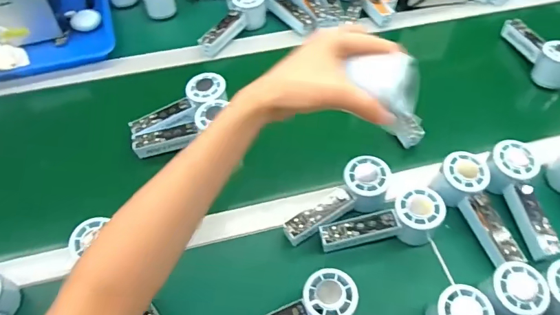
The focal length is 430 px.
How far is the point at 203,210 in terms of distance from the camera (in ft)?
1.263

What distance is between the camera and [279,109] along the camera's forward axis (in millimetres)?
382

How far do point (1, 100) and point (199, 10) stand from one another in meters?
0.412

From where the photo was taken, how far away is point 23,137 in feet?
2.771

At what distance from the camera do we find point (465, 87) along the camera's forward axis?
1096mm

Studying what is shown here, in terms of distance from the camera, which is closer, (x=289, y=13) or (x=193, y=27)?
(x=289, y=13)

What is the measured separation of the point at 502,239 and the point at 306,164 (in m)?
0.661

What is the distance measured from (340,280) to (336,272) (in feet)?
0.035

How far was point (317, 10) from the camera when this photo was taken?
795 mm

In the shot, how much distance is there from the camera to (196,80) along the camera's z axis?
660 millimetres

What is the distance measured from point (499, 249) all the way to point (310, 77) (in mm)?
328

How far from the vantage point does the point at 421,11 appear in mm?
864

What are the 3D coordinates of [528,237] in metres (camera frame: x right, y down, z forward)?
(0.312, 0.101, 0.546)

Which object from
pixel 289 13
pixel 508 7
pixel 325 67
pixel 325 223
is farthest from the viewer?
pixel 508 7

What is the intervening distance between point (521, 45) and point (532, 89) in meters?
0.085

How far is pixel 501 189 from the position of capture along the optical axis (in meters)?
0.599

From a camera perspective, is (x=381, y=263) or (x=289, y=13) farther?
(x=289, y=13)

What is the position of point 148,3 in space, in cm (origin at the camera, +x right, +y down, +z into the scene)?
(-24.8, -29.3, 82.2)

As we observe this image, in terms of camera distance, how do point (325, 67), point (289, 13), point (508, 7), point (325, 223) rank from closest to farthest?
1. point (325, 67)
2. point (325, 223)
3. point (289, 13)
4. point (508, 7)

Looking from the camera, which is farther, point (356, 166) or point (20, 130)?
point (20, 130)

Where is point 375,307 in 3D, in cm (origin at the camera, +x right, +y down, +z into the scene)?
(11.5, 18.0, 51.8)

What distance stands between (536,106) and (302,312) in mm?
596

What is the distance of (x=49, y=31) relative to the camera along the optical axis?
2.558 ft
